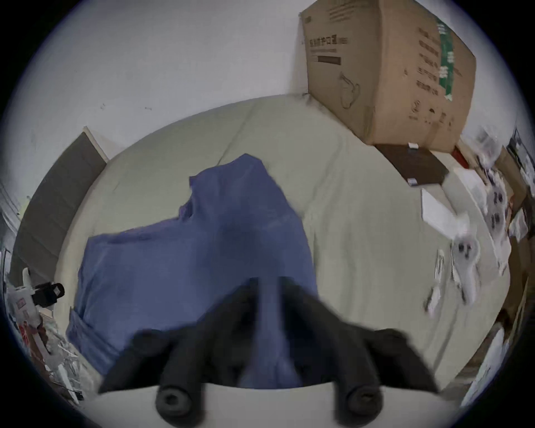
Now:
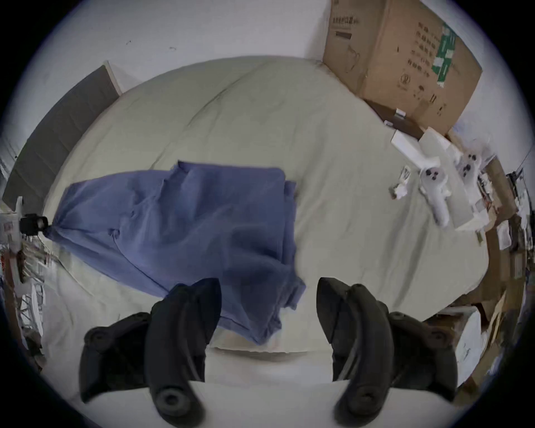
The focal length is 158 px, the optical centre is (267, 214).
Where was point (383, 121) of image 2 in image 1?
[406, 180]
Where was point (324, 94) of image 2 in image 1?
[333, 160]
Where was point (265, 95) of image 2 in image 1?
[262, 186]
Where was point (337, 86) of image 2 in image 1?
[341, 132]
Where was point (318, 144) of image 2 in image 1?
[348, 280]
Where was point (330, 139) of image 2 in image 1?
[361, 262]
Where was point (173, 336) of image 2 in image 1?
on the gripper
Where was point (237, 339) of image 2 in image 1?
out of view
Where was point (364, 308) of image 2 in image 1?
on the gripper
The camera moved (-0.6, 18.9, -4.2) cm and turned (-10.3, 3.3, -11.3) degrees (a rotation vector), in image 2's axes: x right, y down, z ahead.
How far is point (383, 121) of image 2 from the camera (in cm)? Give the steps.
In image 1: (406, 180)
Lens distortion: too large to triangulate
Estimated depth ≈ 30.8 cm
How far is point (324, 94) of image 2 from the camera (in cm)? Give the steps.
In image 1: (333, 160)
Lens distortion: too large to triangulate
Estimated depth ≈ 34.0 cm
